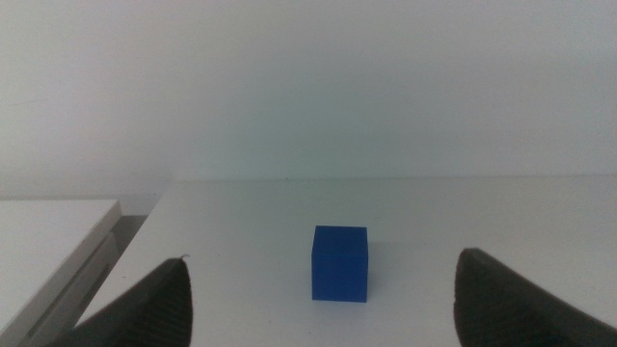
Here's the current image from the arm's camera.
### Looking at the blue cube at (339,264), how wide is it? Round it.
5 centimetres

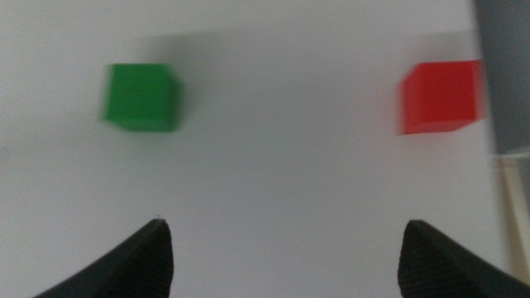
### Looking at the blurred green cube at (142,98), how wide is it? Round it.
7 centimetres

